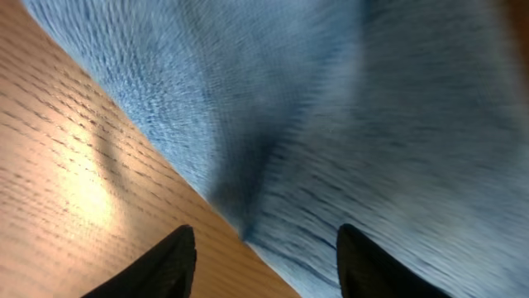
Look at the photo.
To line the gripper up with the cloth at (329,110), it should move 0.028 m to the right and 0.038 m up.
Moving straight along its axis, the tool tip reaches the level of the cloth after 0.038 m.
